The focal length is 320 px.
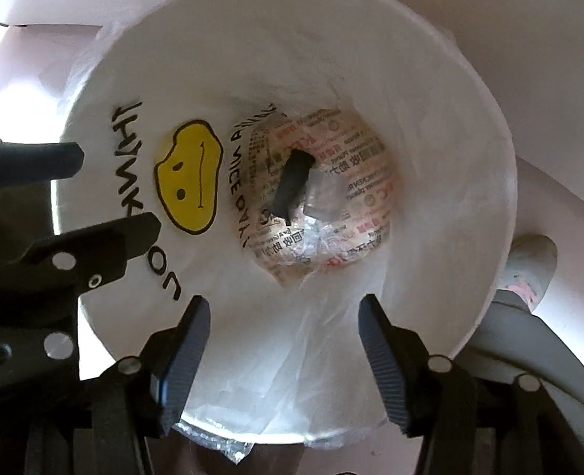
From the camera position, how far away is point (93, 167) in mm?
187

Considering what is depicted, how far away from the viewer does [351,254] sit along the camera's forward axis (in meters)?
0.393

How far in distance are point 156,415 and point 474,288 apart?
5.09 inches

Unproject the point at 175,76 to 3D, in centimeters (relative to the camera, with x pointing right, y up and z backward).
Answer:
(-7.7, 10.6, -18.5)

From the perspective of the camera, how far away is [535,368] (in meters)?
0.188

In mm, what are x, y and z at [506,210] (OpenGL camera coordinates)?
(86, 10, -108)

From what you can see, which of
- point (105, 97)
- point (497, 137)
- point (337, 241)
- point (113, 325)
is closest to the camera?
point (497, 137)

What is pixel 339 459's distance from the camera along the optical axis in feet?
1.515

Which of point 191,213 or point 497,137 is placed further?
point 191,213

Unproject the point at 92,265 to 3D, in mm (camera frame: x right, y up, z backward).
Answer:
(-59, -9, -83)

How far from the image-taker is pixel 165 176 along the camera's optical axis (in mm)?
261

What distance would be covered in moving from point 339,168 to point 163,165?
0.687 ft

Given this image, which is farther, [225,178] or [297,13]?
[225,178]

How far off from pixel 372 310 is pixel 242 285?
22.4 centimetres

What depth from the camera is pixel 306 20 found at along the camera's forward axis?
142 millimetres

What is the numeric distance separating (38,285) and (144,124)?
176 millimetres

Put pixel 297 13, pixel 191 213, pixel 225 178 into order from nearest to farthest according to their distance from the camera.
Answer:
pixel 297 13 → pixel 191 213 → pixel 225 178

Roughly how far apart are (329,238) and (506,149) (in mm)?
302

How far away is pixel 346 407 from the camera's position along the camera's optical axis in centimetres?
15.6

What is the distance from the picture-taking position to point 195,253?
0.941 feet

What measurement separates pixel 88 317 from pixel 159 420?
142mm

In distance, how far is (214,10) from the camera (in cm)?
13.5

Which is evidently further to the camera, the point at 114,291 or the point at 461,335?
the point at 114,291
